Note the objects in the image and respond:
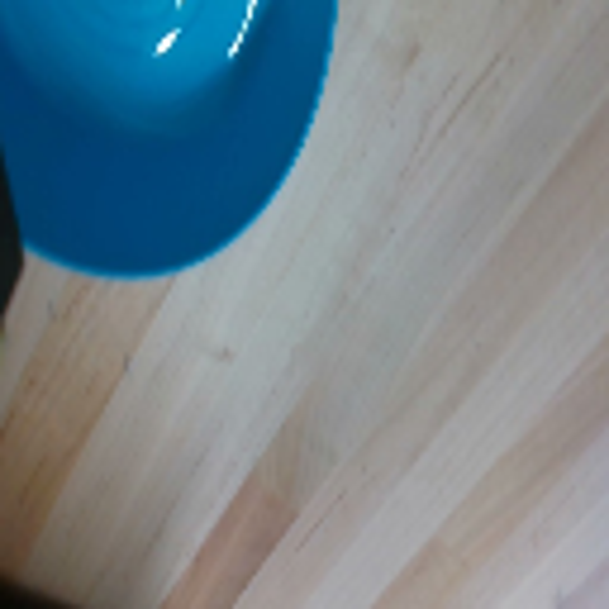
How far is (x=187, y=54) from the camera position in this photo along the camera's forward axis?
197 mm

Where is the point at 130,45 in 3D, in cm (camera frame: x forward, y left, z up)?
(19.4, 5.7, 6.3)

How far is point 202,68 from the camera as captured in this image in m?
0.199

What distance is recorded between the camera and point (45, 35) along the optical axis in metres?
0.190

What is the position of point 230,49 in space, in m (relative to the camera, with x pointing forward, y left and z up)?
(0.197, 0.025, 0.063)

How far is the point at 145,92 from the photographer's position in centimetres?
19.9

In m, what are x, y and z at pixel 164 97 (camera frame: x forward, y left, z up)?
(0.200, 0.048, 0.052)

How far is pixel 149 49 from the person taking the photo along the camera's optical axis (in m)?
0.196

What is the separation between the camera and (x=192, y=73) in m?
0.199

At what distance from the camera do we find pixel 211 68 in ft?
0.651

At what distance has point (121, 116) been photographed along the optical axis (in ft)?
0.652

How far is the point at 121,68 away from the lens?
0.196 metres
